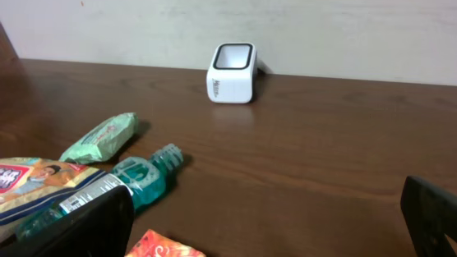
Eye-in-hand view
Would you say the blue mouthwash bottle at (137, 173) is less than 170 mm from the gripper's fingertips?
no
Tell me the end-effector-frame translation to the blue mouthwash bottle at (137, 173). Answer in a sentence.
You'd move 144 mm left, 126 mm down and 176 mm forward.
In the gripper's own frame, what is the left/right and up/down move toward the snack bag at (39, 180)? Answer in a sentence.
Aligning the claw with the snack bag at (39, 180) in gripper coordinates takes 261 mm left and 134 mm down.
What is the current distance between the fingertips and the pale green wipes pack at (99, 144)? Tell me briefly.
354 mm away.
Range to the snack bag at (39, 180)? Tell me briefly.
Looks like 309 mm.
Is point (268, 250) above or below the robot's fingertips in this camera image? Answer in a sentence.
In the camera image, point (268, 250) is below the robot's fingertips.
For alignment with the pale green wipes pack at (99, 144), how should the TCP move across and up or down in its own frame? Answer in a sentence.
Aligning the claw with the pale green wipes pack at (99, 144) in the gripper's own frame takes 226 mm left and 129 mm down.
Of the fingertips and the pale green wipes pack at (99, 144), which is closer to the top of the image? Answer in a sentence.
The pale green wipes pack at (99, 144) is closer to the top edge than the fingertips.
